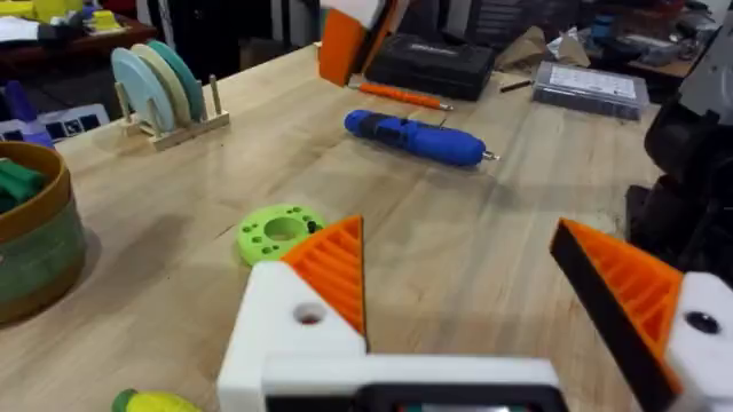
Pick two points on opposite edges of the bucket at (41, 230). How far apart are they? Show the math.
Actual span ≈ 14.0 cm
Opposite edges: (42, 147), (42, 307)
Span in pixels = 307 − 147 = 160 px
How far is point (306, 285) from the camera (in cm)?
14.2
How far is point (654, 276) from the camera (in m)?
0.159
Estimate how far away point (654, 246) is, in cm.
43.1
